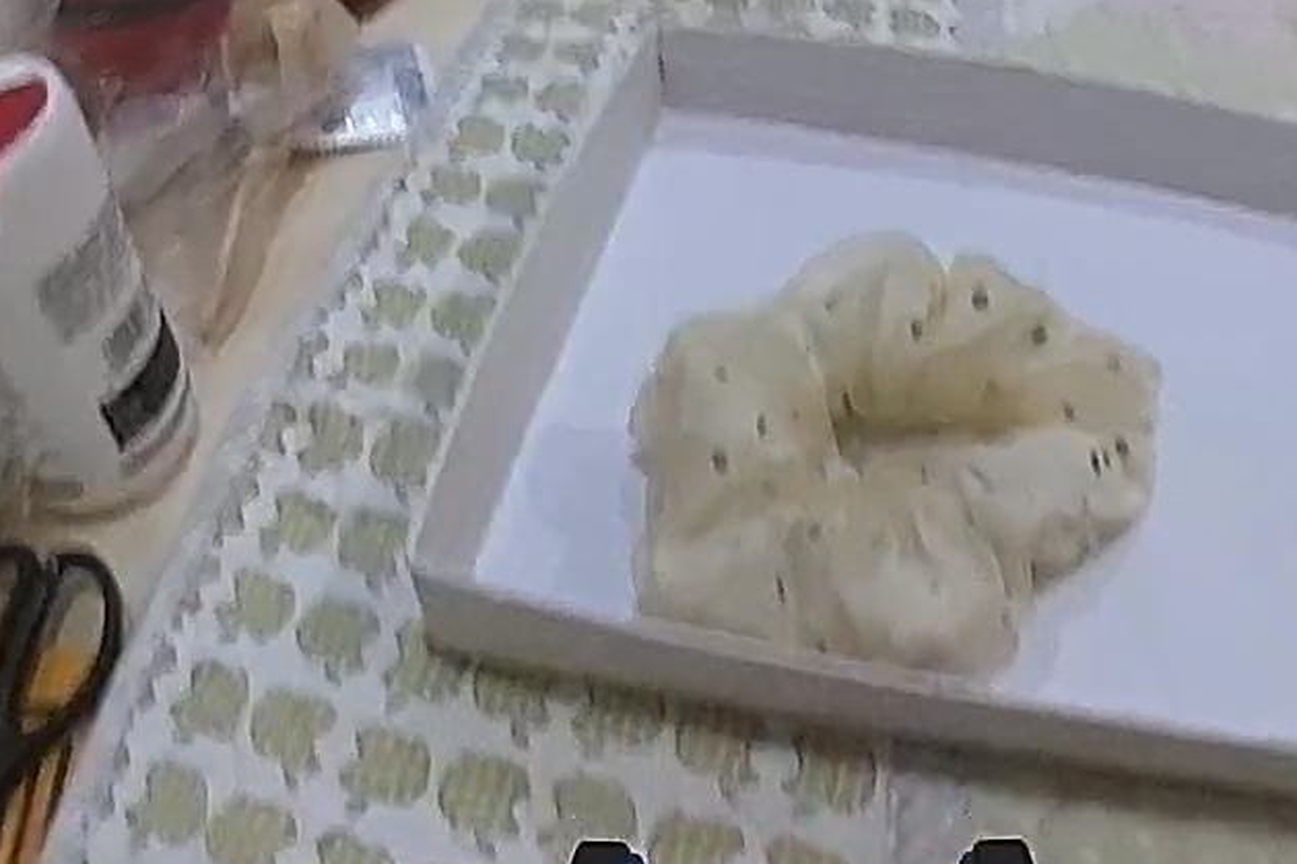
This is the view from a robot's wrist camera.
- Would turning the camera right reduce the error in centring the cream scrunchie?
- yes
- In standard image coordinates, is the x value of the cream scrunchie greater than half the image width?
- yes
